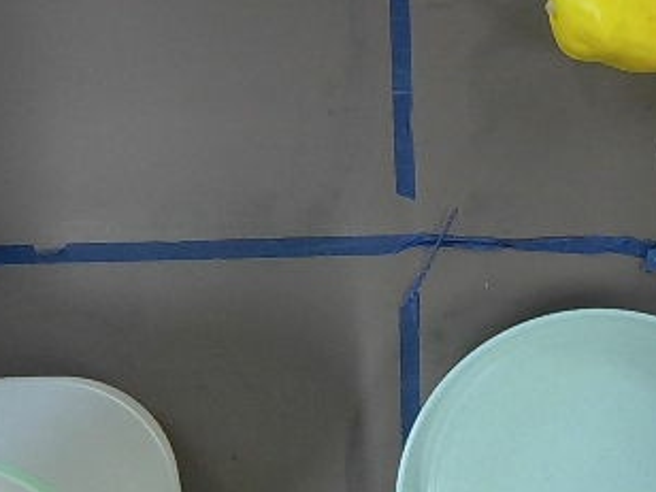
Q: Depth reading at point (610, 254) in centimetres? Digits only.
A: 49.5
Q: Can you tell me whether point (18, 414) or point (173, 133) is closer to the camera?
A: point (18, 414)
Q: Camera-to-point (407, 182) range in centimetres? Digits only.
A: 50.0
